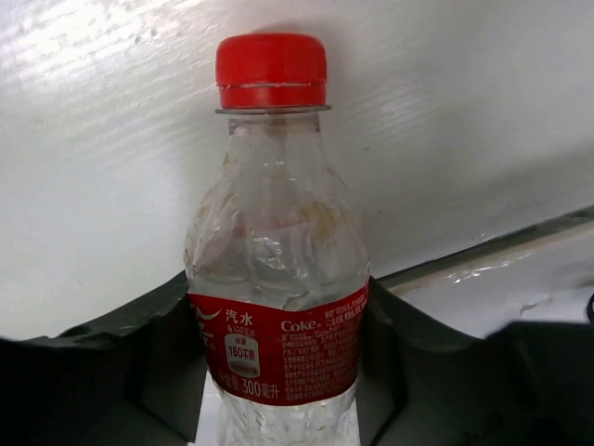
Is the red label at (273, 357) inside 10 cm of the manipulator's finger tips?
yes

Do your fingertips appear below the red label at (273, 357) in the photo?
no

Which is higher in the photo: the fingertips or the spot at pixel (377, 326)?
the fingertips

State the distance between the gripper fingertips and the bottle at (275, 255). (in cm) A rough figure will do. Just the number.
6

